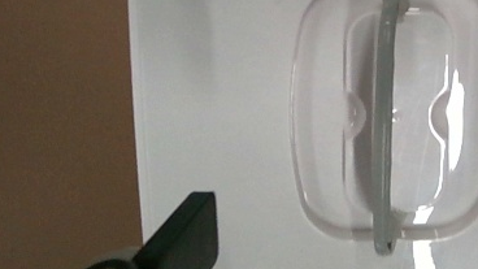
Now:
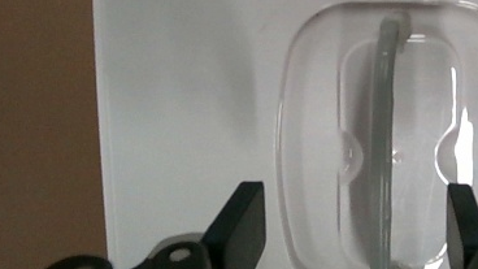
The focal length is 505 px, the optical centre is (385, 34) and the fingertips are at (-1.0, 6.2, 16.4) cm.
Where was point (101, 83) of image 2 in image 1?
[136, 52]
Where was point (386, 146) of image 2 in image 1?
[387, 107]
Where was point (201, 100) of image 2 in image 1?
[224, 65]
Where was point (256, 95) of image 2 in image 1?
[272, 61]
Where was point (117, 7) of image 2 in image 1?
out of view
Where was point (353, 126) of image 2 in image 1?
[358, 88]
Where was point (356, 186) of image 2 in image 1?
[359, 141]
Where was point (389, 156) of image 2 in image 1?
[390, 116]
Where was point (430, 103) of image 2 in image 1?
[425, 68]
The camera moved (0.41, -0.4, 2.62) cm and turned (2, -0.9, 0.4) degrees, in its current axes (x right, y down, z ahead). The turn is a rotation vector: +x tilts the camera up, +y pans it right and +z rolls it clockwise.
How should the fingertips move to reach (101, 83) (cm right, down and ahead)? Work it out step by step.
In image 1: (136, 52)
Lens distortion: small
With the camera's turn undone = (136, 52) rotated by (-2, 0.9, -0.4) degrees = (146, 71)
Disparity in x = 146 − 101 = 45 px
Pixels from centre = 146 − 385 = -239 px
Depth = (focal length × move right − pixels from centre × move ahead) / disparity = (505 × 0.41 − (-239) × 2.62) / 45 = (207.05 − (-626.18)) / 45 = 833.23 / 45 = 18.5 cm
Right of the camera = (x − centre x) × depth / focal length = (101 − 385) × 18.5 / 505 = -10.4 cm
Down from the camera = (y − centre y) × depth / focal length = (83 − 34) × 18.5 / 505 = 1.8 cm
From the fingertips = (right, down, depth) − fingertips = (-10.4, 1.8, 18.5) − (-1.0, 6.2, 16.4) = (-9.4, -4.4, 2.1) cm
Between the fingers? no
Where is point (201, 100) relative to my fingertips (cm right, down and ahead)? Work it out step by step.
In image 1: (224, 65)
Lens distortion: small
With the camera's turn undone = (224, 65) rotated by (-2, 0.9, -0.4) degrees = (233, 84)
Disparity in x = 233 − 201 = 32 px
Pixels from centre = 233 − 385 = -152 px
Depth = (focal length × move right − pixels from centre × move ahead) / disparity = (505 × 0.41 − (-152) × 2.62) / 32 = (207.05 − (-398.24)) / 32 = 605.29 / 32 = 18.9 cm
Right of the camera = (x − centre x) × depth / focal length = (201 − 385) × 18.9 / 505 = -6.9 cm
Down from the camera = (y − centre y) × depth / focal length = (100 − 34) × 18.9 / 505 = 2.5 cm
From the fingertips = (right, down, depth) − fingertips = (-6.9, 2.5, 18.9) − (-1.0, 6.2, 16.4) = (-5.9, -3.7, 2.5) cm
Between the fingers? no
